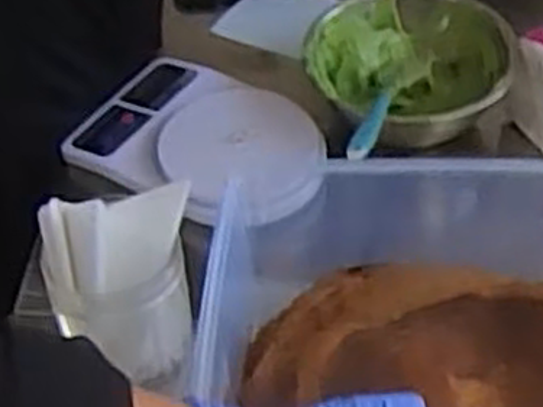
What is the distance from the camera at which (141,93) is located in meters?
0.909

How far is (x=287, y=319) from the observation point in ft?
2.281

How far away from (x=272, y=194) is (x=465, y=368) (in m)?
0.259

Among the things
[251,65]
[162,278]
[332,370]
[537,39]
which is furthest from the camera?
[251,65]

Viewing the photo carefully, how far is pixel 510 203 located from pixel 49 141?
36.9 centimetres

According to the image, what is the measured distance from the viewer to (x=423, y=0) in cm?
90.9

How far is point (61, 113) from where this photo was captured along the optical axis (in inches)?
33.74

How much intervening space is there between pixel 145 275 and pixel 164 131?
0.722 feet

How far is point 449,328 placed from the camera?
615mm

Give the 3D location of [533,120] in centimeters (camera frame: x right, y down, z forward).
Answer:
(20.8, -6.5, 84.7)

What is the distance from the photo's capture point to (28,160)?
0.855m

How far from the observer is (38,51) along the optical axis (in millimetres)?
858

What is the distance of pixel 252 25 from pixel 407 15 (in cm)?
16.5

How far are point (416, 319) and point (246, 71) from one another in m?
0.377

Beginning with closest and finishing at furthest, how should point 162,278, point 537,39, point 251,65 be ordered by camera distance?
point 162,278 < point 537,39 < point 251,65

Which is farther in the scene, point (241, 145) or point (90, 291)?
point (241, 145)

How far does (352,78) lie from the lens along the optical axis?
0.882 meters

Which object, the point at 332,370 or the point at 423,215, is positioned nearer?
the point at 332,370

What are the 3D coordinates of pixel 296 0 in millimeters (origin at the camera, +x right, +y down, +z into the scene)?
(23, -191, 1011)

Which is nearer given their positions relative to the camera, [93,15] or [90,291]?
[90,291]

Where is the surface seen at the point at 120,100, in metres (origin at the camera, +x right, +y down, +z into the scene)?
(-0.124, -0.085, 0.883)

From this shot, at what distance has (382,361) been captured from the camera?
0.602 metres
